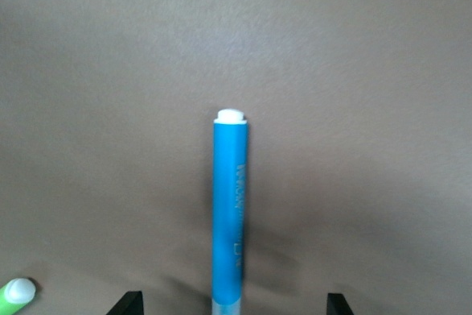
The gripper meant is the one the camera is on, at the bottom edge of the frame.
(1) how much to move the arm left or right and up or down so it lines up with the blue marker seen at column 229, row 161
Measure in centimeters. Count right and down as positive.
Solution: (-0.3, -7.3)
